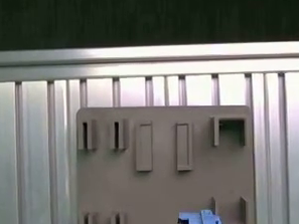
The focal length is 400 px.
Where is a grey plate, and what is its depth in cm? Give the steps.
Location: (164, 188)
Endpoints: (76, 201), (254, 195)
Apparent size = √((254 − 76)² + (201 − 195)²) = 178 px
True size ≈ 21.0 cm
Distance = focal length × true size / apparent size = 400 × 21.0 / 178 = 47.2 cm
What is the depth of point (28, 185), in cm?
47.8
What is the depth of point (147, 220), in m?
0.47
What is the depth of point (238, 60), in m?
0.48
